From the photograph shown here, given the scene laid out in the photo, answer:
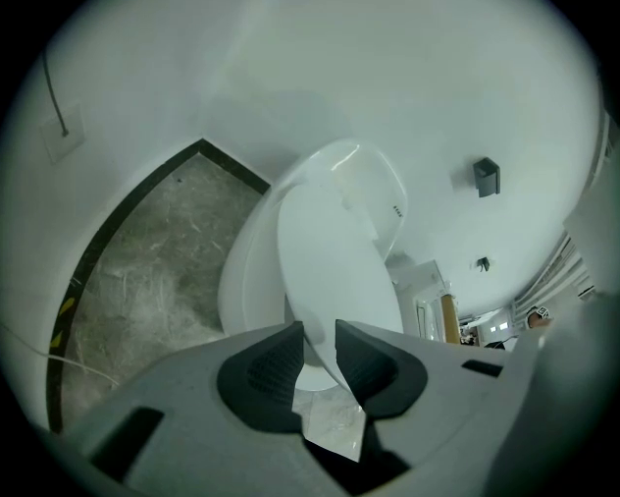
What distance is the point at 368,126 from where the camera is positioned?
0.473 m

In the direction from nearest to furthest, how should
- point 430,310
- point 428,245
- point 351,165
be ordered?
point 351,165, point 430,310, point 428,245

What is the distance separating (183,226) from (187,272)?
0.623 feet

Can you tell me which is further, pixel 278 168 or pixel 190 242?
pixel 278 168

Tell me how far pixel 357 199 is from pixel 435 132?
1.642ft

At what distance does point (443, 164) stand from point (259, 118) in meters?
0.866

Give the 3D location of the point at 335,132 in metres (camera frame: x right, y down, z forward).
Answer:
(0.103, -0.483, 0.520)

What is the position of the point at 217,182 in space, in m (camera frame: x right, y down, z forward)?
(-0.477, -0.339, 0.663)

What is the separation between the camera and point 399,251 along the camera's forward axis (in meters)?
1.072

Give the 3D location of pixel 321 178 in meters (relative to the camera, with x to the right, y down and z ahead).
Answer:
(0.029, -0.189, 0.377)

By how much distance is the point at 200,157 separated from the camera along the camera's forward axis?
2.076ft

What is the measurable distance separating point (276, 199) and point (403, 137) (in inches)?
24.20

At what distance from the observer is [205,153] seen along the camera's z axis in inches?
24.97

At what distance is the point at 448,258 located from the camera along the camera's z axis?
3.390ft

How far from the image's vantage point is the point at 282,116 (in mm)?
491

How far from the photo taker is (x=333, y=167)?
370 mm

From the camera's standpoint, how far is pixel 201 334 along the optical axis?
41.3 centimetres

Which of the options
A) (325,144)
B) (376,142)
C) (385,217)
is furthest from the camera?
(376,142)

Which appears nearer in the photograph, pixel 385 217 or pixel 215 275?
pixel 385 217

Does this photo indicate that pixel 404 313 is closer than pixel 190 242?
No

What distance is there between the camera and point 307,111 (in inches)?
18.36

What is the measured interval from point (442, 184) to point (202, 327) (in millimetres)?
1242

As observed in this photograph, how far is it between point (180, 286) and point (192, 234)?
21.0 centimetres
